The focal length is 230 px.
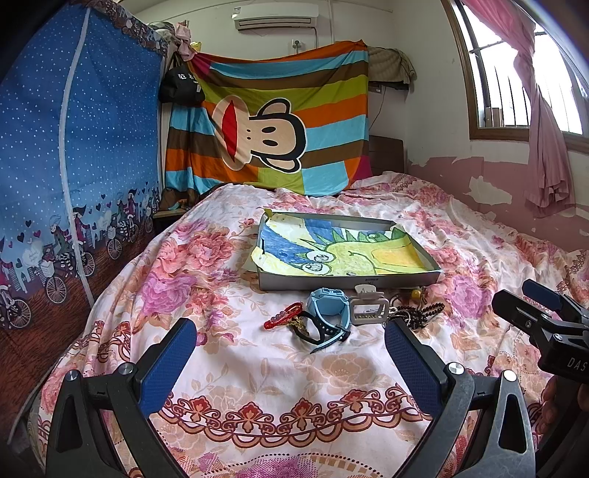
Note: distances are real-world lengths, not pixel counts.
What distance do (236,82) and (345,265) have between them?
1.661 m

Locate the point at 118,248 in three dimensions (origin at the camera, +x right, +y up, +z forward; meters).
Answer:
(-0.763, 0.036, 0.793)

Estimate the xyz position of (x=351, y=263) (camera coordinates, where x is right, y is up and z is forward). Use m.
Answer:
(0.119, -0.014, 0.433)

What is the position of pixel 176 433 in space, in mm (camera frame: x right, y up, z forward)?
(-97, -149, 128)

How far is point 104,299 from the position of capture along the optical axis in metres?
0.261

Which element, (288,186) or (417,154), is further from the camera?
(417,154)

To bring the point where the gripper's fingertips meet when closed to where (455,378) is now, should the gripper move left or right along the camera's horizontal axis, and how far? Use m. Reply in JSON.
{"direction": "right", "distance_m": 0.057}

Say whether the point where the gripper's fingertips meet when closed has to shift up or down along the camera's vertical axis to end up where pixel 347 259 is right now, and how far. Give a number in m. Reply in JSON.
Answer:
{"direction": "up", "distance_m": 0.028}

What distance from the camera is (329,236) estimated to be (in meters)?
0.526

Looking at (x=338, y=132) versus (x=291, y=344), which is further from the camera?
(x=338, y=132)

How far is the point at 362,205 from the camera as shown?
3.276 ft

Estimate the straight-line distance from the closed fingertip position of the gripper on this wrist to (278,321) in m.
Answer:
0.168

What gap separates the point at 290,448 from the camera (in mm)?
130

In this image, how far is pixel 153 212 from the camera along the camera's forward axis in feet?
3.717

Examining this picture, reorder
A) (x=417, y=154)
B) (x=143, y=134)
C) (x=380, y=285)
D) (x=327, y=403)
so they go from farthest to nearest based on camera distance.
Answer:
(x=417, y=154) → (x=143, y=134) → (x=380, y=285) → (x=327, y=403)

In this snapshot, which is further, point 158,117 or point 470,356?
point 158,117

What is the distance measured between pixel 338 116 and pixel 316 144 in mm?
314

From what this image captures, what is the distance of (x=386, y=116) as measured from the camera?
5.471ft

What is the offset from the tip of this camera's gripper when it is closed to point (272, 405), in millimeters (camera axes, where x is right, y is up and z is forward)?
(-17, -102, 45)

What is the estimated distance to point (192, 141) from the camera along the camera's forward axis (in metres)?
1.273

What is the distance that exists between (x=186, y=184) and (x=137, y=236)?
50.7 centimetres

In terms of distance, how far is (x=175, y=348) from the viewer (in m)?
0.082

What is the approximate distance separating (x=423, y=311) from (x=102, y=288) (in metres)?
1.048

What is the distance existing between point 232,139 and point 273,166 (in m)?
0.352

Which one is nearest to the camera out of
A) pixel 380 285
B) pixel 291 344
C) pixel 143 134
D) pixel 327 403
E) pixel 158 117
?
pixel 327 403

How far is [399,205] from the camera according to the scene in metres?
1.053

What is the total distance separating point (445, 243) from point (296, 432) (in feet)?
1.934
